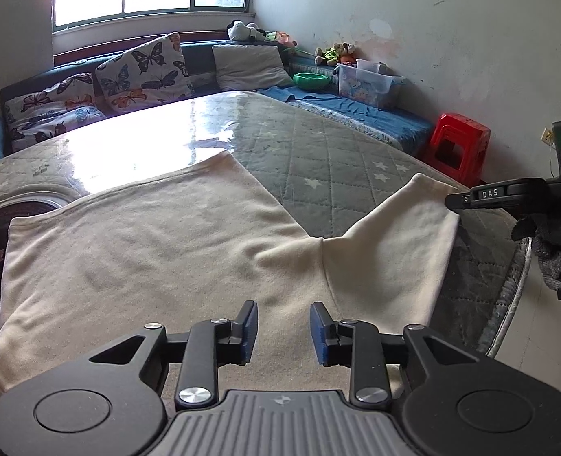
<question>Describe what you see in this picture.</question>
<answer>A beige cloth lies spread on a dark table, with its right corner held by another black gripper and your own black gripper fingers in the foreground, while patterned cushions, stuffed toys, a clear plastic bin and a red stool sit in the background.</answer>
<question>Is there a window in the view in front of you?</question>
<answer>Yes, part of a window is visible at the top left.</answer>
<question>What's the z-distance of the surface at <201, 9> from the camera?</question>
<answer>239.5 cm</answer>
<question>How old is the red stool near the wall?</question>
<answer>Can't tell from the photo.</answer>
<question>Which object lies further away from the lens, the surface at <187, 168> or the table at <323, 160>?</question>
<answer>The table at <323, 160></answer>
